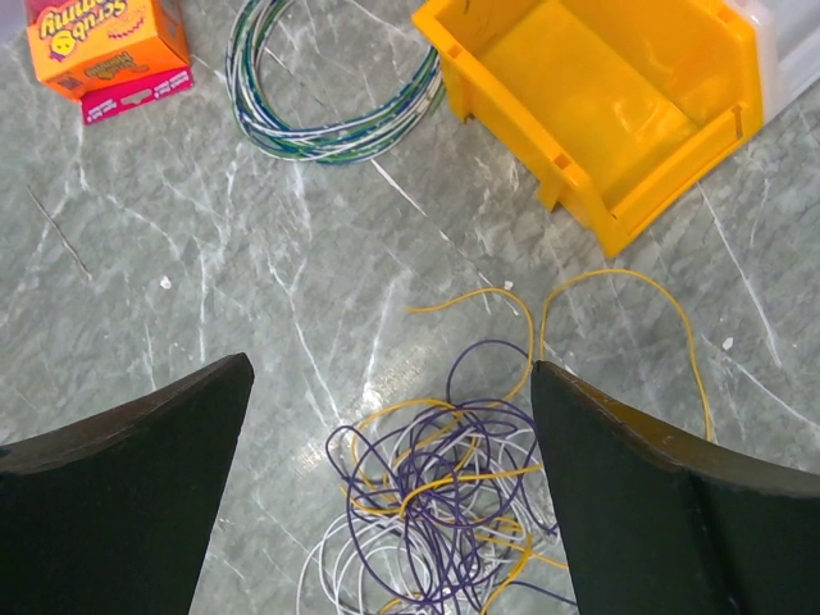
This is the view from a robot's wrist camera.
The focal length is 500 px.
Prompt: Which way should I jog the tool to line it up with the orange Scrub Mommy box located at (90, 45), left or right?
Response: Left, I think.

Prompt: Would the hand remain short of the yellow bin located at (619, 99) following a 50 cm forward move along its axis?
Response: Nope.

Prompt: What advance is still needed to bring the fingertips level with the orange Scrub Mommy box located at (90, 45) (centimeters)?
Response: 30.1 cm along the approach axis.

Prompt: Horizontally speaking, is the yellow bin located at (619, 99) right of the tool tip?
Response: Yep.

